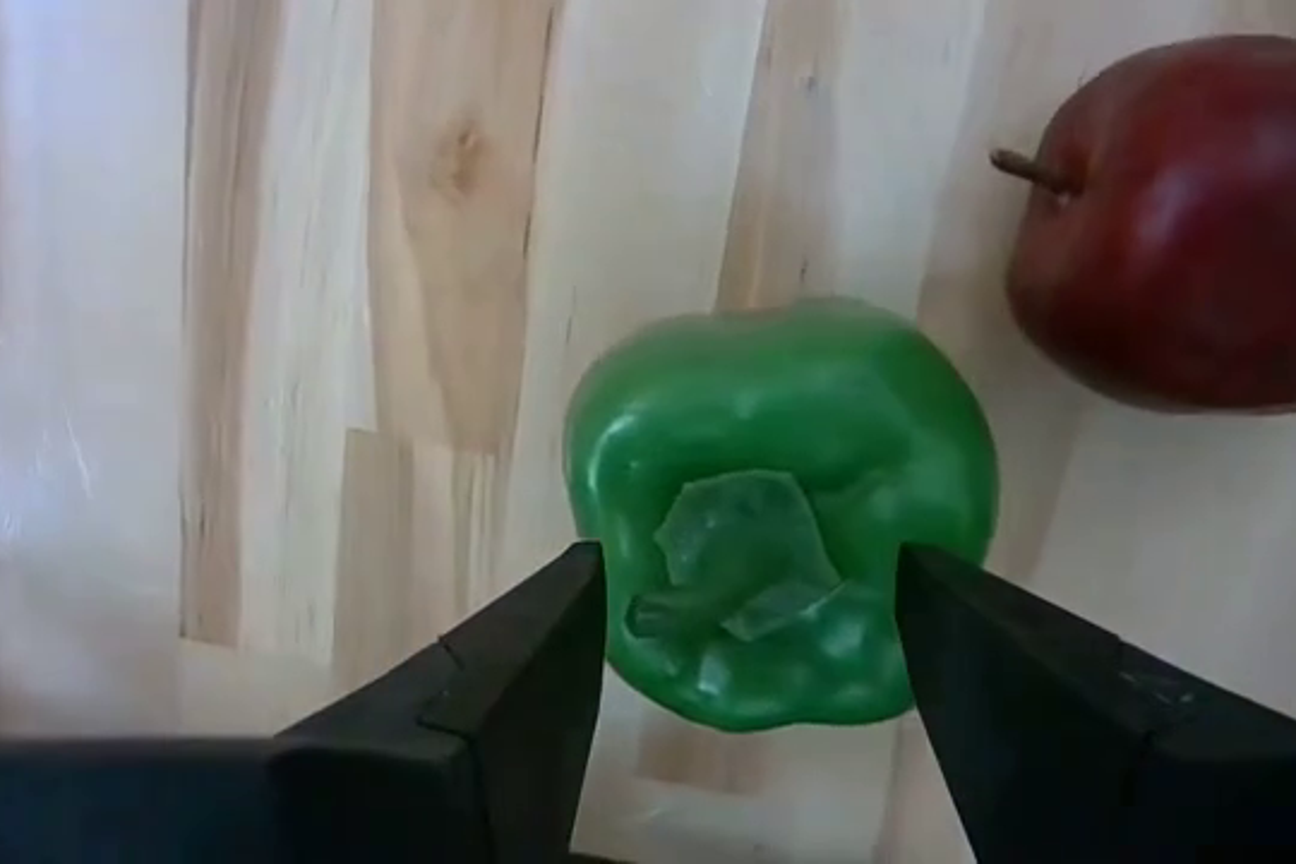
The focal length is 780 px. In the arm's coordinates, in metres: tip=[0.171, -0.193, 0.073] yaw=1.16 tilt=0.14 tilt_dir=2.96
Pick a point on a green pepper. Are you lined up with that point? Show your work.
Green pepper: at (781, 452)
Going straight down, the gripper lands at: (752, 554)
Error right in the image ≈ 0.004 m
Error up in the image ≈ 0.016 m
Image right, in the arm's axes = (cos(yaw), sin(yaw)) = (cos(1.16), sin(1.16)) = (0.399, 0.917)
Image up, in the arm's axes = (-sin(yaw), cos(yaw)) = (-0.917, 0.399)
Move = error right × image right + error up × image up = 0.004 × (0.399, 0.917) + 0.016 × (-0.917, 0.399) = (-0.013, 0.010) m
Target = tip + move = (0.171, -0.193) + (-0.013, 0.010) = (0.158, -0.183) m
Distance to move = √((-0.013)² + 0.010²) = 0.016 m
Lined up (within 0.02 m)? 0.016 < 0.02, so yes
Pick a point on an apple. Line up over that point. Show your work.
Apple: at (1230, 265)
Going straight down, the gripper lands at: (752, 554)
Error right in the image ≈ 0.073 m
Error up in the image ≈ 0.043 m
Image right, in the arm's axes = (cos(yaw), sin(yaw)) = (cos(1.16), sin(1.16)) = (0.399, 0.917)
Image up, in the arm's axes = (-sin(yaw), cos(yaw)) = (-0.917, 0.399)
Move = error right × image right + error up × image up = 0.073 × (0.399, 0.917) + 0.043 × (-0.917, 0.399) = (-0.010, 0.084) m
Target = tip + move = (0.171, -0.193) + (-0.010, 0.084) = (0.161, -0.109) m
Distance to move = √((-0.010)² + 0.084²) = 0.085 m
Lined up already (within 0.02 m)? 0.085 ≥ 0.02, so no
